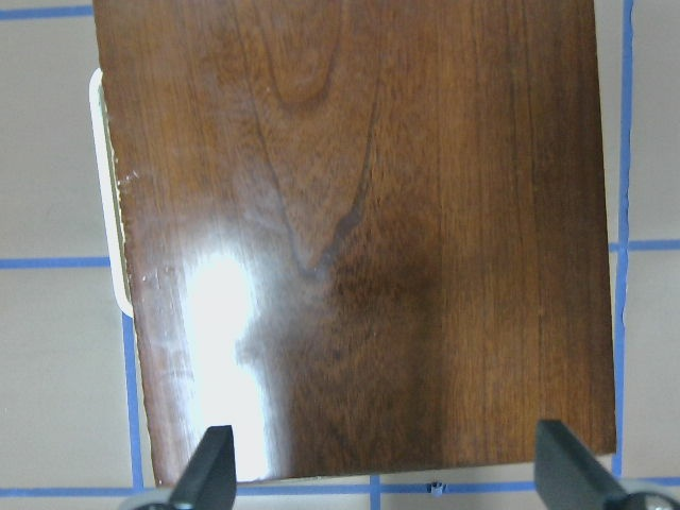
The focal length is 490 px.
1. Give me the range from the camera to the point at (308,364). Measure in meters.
0.275 m
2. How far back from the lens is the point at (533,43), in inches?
10.2 in
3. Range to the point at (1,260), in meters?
0.487 m
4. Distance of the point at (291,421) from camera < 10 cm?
No
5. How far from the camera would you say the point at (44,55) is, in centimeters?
47.1 cm
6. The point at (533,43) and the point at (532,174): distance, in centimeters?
6.9 cm
